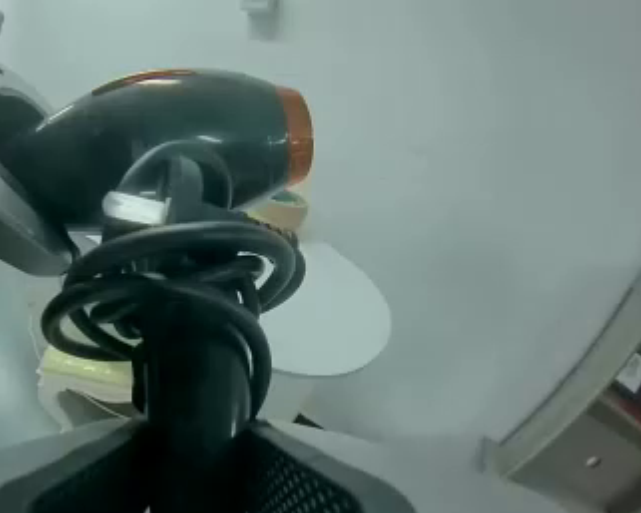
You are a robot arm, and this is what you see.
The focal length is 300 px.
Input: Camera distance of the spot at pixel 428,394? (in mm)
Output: 881 mm
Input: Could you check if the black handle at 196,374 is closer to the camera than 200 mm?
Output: yes
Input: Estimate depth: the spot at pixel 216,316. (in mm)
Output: 95 mm
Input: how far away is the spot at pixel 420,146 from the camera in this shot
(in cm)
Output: 75.1 cm
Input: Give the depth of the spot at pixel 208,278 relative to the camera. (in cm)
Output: 9.4 cm
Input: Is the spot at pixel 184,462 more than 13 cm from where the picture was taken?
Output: no
